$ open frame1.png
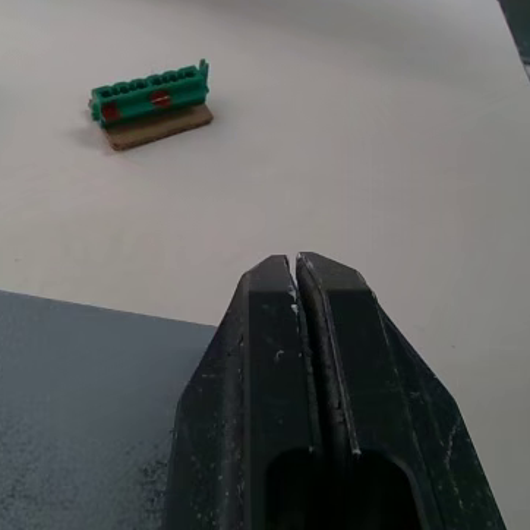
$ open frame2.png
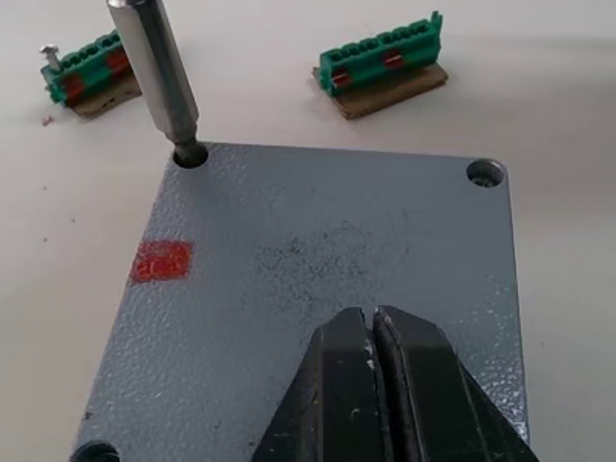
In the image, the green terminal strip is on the right.
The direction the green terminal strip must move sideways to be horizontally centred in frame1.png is right.
